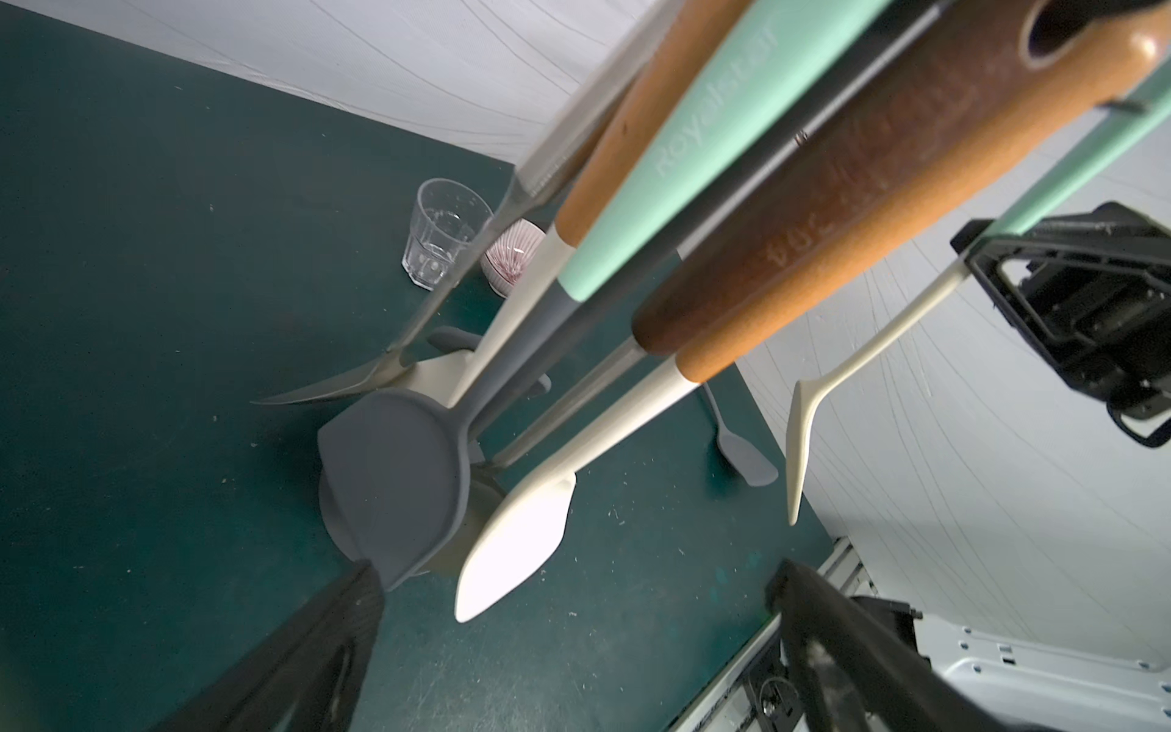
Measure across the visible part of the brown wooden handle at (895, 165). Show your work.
Real span ~ 2.9 cm
Edge pixels: (851, 101), (934, 221)
Span in pixels = sqrt((934 - 851)**2 + (221 - 101)**2) = 146 px
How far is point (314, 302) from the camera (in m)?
0.379
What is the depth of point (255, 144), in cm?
41.9
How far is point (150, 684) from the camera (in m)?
0.225
